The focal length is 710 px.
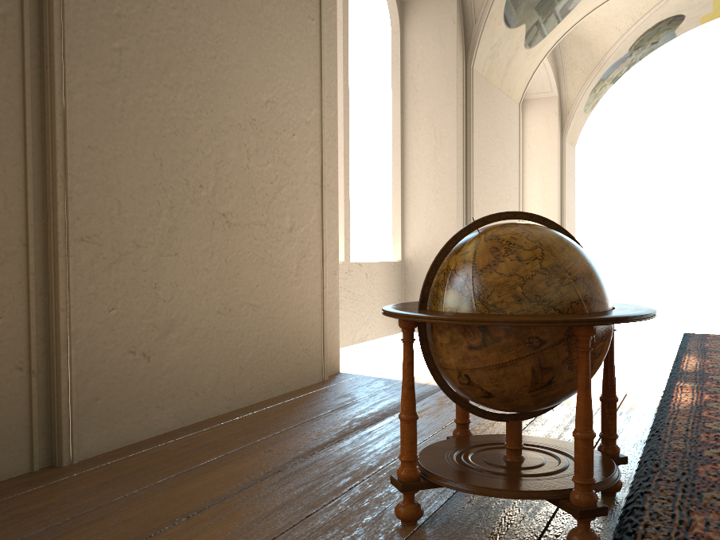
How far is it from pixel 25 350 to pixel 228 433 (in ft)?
4.85

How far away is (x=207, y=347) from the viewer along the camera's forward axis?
5.36m

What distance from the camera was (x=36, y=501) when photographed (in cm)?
358

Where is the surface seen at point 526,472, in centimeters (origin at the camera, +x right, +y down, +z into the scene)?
(76, 92, 319)

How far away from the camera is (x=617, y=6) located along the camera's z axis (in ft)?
51.9

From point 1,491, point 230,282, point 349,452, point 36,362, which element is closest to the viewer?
point 1,491

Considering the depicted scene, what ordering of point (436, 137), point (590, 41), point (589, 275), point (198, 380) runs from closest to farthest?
point (589, 275), point (198, 380), point (436, 137), point (590, 41)

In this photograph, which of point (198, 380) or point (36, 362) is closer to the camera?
point (36, 362)

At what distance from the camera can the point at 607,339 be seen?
10.3 ft

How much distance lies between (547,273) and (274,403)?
3.45m

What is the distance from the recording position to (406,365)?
3206 mm

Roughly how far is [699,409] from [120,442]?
4.25 meters

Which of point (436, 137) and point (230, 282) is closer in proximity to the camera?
point (230, 282)

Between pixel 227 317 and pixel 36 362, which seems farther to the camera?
pixel 227 317

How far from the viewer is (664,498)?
345 centimetres

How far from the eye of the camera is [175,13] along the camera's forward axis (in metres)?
5.04

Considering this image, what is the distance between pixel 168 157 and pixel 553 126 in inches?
575

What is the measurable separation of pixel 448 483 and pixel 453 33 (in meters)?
9.01

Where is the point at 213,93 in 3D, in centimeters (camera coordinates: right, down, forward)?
(-112, -135, 542)

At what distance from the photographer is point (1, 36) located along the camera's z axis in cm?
392

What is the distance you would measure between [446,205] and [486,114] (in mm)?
2053

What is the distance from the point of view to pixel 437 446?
364 cm

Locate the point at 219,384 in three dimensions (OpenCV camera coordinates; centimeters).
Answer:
(-109, 89, 549)
